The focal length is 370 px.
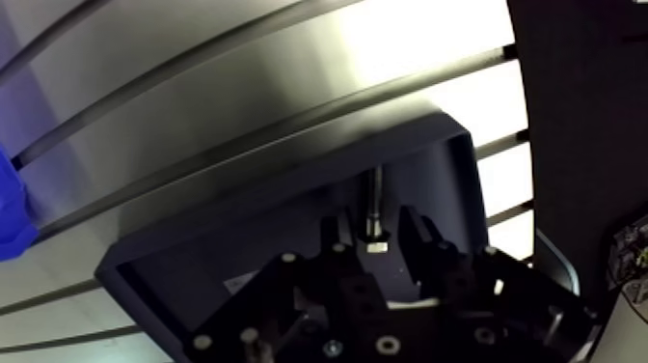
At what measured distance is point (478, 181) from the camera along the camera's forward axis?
160 mm

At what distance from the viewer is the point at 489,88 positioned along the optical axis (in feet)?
0.566

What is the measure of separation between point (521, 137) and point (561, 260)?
12.7 cm

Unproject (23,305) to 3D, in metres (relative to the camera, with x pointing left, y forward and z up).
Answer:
(0.254, 0.243, -0.107)

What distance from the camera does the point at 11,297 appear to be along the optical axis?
233mm

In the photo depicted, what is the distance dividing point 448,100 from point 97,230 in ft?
0.712

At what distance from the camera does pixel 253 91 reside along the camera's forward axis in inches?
6.68

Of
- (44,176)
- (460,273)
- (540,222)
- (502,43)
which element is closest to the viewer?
(460,273)

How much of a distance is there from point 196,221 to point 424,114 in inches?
4.99

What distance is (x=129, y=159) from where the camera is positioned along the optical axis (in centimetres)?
18.2

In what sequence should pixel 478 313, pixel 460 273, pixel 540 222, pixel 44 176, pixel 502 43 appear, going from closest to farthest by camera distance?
pixel 478 313 → pixel 460 273 → pixel 502 43 → pixel 44 176 → pixel 540 222

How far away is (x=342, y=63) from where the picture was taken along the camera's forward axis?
16.5 cm

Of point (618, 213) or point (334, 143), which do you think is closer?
point (334, 143)

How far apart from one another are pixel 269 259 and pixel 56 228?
149 millimetres

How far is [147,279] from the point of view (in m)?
0.213

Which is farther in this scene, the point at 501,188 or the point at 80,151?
the point at 501,188

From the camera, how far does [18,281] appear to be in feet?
0.735

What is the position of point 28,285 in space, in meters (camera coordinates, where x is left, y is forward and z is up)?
(0.226, 0.226, -0.080)

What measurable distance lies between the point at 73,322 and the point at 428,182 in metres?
0.288

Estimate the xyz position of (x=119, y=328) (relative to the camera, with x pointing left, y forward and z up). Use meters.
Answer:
(0.153, 0.253, -0.115)

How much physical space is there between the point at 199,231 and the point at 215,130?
0.050 m

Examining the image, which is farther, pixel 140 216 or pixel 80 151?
pixel 140 216

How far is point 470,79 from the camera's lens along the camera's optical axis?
6.72 inches
